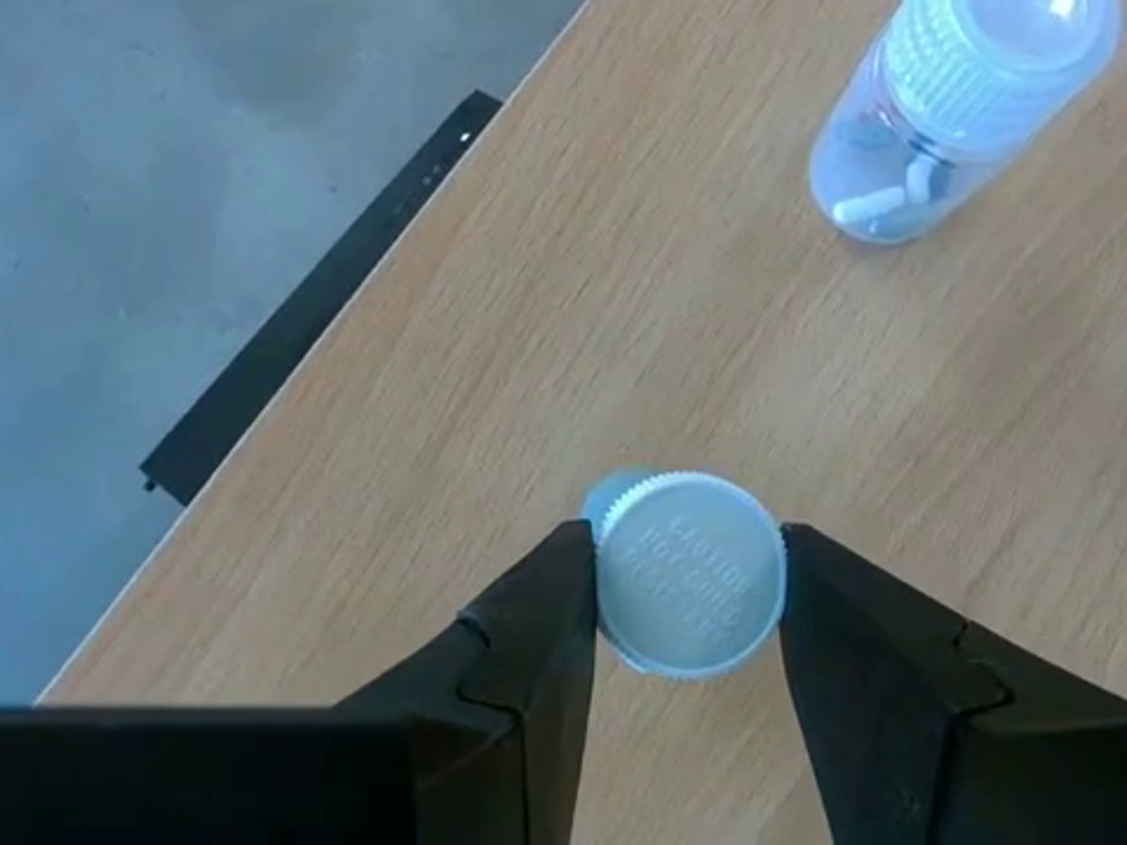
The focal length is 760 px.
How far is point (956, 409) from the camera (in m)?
0.17
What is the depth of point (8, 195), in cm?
111.9
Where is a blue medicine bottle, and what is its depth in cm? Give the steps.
Location: (684, 583)
Opposite edges: (683, 470), (683, 677)
Apparent size = 677 − 470 = 207 px
True size ≈ 2.6 cm
Distance from the camera = focal length × true size / apparent size = 760 × 2.6 / 207 = 9.5 cm
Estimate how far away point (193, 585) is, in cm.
15.2
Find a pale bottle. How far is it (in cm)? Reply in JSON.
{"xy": [954, 106], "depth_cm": 12.2}
